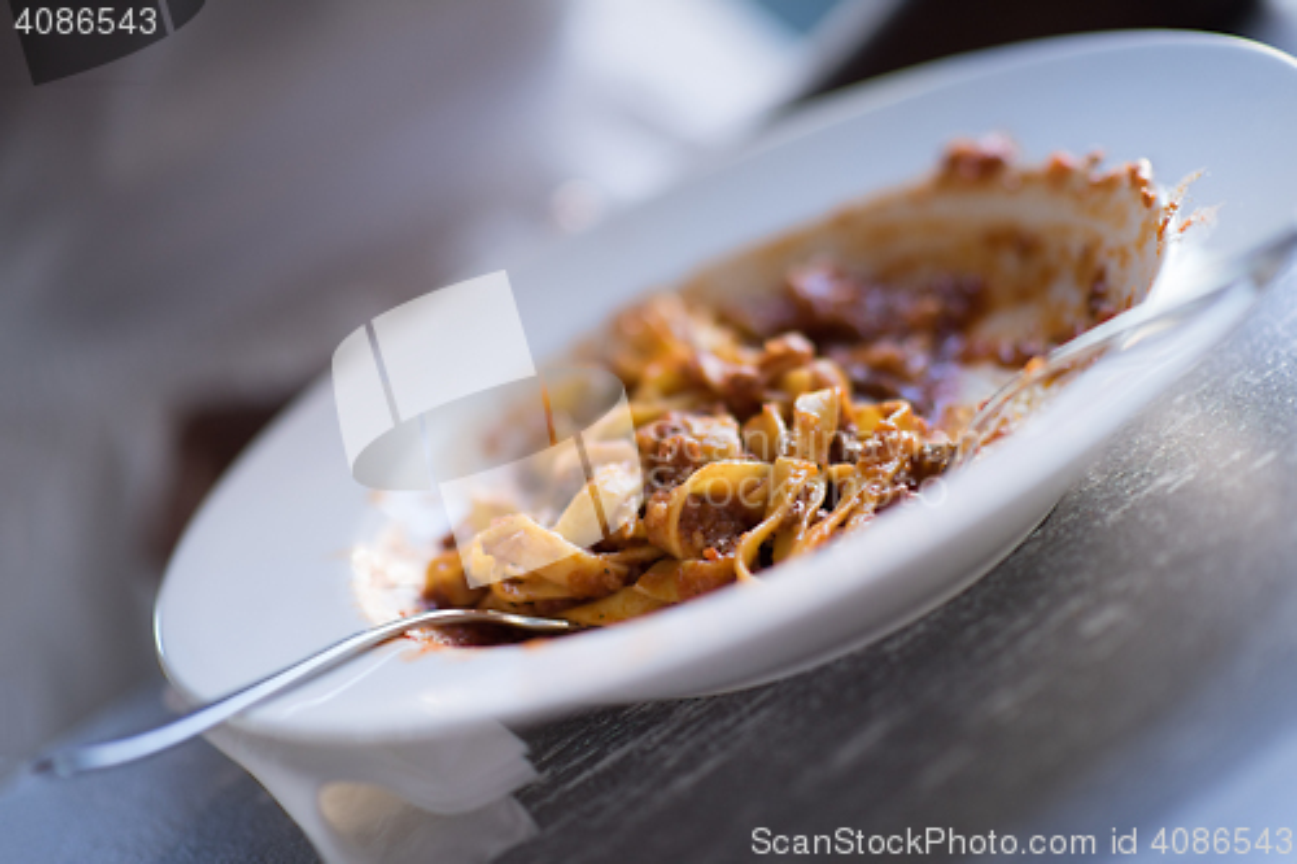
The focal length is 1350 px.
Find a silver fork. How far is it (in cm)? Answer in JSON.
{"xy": [268, 688], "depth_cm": 35.8}
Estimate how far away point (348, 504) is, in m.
0.50
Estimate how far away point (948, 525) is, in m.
0.32
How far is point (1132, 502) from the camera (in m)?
0.37
